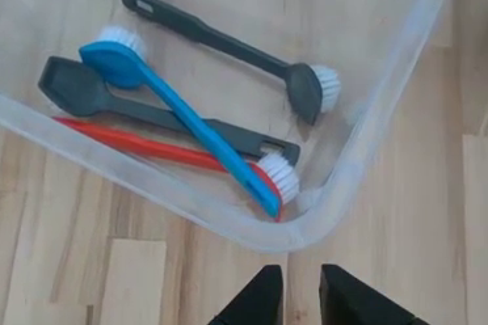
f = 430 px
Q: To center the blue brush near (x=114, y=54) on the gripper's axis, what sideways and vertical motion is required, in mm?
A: left: 122 mm, up: 60 mm
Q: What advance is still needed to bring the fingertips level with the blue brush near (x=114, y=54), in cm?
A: around 23.7 cm
